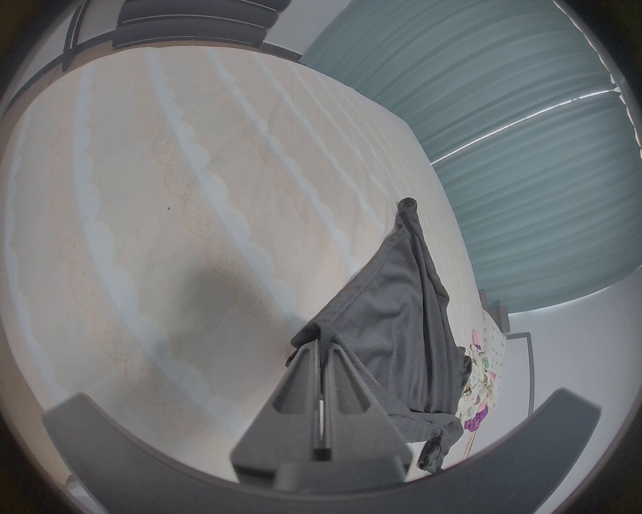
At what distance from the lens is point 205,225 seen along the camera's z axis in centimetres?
9.3

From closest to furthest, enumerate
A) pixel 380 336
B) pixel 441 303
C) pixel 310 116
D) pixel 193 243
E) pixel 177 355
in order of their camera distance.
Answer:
pixel 177 355, pixel 193 243, pixel 380 336, pixel 310 116, pixel 441 303

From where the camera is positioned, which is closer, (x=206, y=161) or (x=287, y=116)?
(x=206, y=161)

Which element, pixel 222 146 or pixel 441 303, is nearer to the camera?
pixel 222 146

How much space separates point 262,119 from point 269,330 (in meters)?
0.194

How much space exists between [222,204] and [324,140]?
170mm

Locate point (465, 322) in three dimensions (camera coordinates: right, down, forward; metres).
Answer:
(0.524, 0.234, 0.485)

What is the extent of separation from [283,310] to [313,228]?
0.237ft

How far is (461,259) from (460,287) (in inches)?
8.22

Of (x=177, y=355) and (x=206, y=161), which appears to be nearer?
(x=177, y=355)

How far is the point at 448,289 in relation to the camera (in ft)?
1.246

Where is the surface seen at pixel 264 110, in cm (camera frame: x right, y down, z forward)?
(-6.1, -16.1, 15.0)

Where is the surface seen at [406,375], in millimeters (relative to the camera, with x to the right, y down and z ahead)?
(112, 153, 184)

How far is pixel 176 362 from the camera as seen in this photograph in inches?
2.56

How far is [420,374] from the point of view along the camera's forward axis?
0.207m

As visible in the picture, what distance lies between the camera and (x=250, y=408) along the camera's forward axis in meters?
0.080

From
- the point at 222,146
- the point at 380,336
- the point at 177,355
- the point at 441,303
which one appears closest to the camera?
the point at 177,355

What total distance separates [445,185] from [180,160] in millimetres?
1625

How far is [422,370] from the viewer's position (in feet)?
0.704

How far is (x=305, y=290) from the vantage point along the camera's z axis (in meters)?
0.128

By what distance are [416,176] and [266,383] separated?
599 millimetres

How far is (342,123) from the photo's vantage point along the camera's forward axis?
0.843 ft

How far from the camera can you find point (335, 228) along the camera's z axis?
165 millimetres
